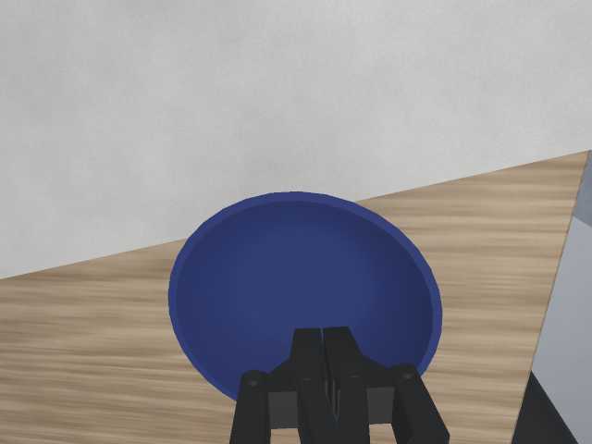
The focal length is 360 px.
What distance separates the bowl at (299, 283) from the camera?
a. 7cm
b. 15cm
c. 10cm
d. 5cm
Answer:
b. 15cm
How far is the spot at (270, 154) away from the bowl at (299, 283)?
a. 32cm
b. 5cm
c. 10cm
d. 18cm
Answer:
b. 5cm
Please report the distance between the lens and the spot at (270, 154).
a. 27cm
b. 13cm
Answer:
b. 13cm
How far away does the spot at (454, 71) sit from the point where this was shot?
a. 12cm
b. 24cm
Answer:
a. 12cm
Of the spot at (56, 69) and the spot at (10, 339), which has the smaller depth?
a. the spot at (10, 339)
b. the spot at (56, 69)
Answer:
b. the spot at (56, 69)
Depth check: which is nearer the camera, the spot at (210, 401) or the spot at (199, 319)?
a. the spot at (210, 401)
b. the spot at (199, 319)
Answer:
b. the spot at (199, 319)
Find the depth of the spot at (486, 404).
a. 33cm
b. 8cm
c. 17cm
Answer:
c. 17cm
